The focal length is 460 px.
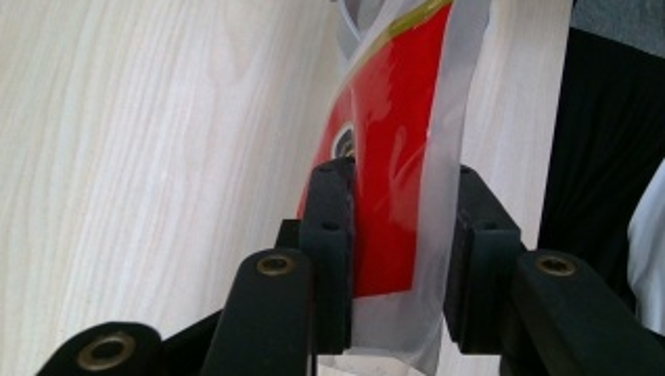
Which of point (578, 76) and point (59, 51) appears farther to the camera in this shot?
point (578, 76)

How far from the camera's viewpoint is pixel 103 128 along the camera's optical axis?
343 millimetres

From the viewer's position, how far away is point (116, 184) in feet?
1.100

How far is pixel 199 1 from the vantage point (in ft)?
1.182

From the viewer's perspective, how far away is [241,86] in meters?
0.347

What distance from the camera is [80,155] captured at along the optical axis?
33.9 centimetres

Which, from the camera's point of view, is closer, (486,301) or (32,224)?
(486,301)

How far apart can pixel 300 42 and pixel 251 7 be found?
47mm

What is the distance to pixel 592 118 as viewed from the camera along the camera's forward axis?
16.32 inches

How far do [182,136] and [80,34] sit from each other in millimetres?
114

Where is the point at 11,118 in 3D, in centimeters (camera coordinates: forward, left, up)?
(34.5, 23.3, 5.1)

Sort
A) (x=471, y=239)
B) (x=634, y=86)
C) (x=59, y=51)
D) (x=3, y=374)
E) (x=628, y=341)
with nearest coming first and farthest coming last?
(x=628, y=341)
(x=471, y=239)
(x=3, y=374)
(x=59, y=51)
(x=634, y=86)

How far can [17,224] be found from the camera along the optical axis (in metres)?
0.331

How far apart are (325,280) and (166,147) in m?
0.285

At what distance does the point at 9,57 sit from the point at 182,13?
0.131 m

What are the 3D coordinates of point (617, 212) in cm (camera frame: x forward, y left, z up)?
(39.5, -26.0, -2.2)

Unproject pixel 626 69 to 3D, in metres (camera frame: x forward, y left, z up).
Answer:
(0.428, -0.288, 0.116)

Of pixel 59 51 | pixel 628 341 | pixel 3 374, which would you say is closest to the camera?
pixel 628 341

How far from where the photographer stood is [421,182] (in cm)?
8.6

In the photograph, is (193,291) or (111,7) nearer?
(193,291)

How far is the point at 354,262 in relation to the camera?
93 millimetres

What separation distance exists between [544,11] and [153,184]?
0.330m
